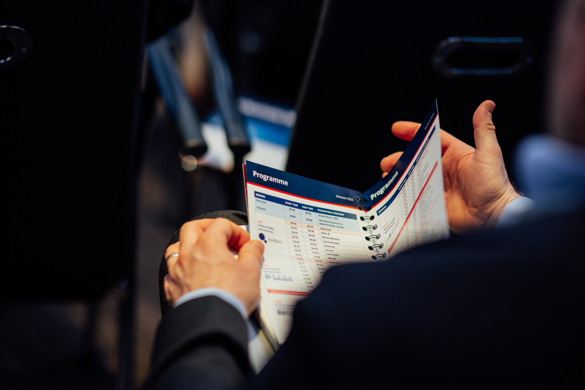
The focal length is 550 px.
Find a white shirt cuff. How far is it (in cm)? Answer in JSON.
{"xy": [213, 293], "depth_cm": 59.9}
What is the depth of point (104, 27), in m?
0.810
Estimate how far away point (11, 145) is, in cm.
88.6
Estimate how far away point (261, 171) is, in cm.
68.1
